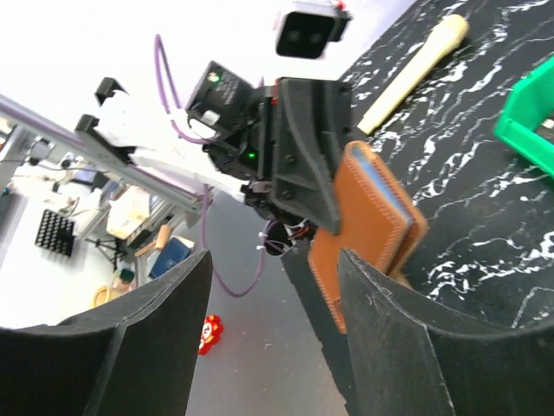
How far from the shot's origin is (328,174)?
239mm

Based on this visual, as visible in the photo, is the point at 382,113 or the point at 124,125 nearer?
the point at 124,125

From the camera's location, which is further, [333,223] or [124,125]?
[124,125]

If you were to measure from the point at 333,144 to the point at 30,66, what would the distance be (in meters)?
0.66

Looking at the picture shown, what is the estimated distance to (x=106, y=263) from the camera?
2.87 metres

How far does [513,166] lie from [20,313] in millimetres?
2620

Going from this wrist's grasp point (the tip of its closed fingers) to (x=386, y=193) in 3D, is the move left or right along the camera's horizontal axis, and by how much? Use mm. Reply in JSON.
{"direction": "right", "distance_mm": 60}

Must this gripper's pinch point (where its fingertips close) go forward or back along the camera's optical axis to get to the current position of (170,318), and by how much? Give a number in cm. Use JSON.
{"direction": "back", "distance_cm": 5.9}

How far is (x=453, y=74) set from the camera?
553 mm

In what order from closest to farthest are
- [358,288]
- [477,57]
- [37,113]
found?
1. [358,288]
2. [477,57]
3. [37,113]

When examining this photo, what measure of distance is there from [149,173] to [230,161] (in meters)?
0.49

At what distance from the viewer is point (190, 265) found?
0.390 ft

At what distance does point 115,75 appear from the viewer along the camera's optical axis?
674mm

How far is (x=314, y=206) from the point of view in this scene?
0.25 m

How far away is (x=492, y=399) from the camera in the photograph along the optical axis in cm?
4.8

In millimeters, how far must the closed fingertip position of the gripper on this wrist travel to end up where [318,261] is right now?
113

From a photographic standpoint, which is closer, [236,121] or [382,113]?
[236,121]

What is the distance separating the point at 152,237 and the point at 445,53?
0.89 meters

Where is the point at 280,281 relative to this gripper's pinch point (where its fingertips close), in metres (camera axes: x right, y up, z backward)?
(0.008, -0.105, -0.462)

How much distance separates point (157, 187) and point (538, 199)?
75.4 centimetres

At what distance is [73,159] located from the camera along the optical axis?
1.20 meters

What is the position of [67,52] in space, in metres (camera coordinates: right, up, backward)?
(-0.392, 0.296, -0.625)

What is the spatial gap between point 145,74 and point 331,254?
0.63 m

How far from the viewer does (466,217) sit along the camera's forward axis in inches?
17.42

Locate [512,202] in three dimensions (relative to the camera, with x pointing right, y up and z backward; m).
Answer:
(0.289, 0.011, -0.414)

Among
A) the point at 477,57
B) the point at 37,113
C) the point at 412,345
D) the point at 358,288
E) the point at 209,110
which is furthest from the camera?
the point at 37,113

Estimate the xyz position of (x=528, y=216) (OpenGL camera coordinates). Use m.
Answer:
(0.296, -0.006, -0.395)
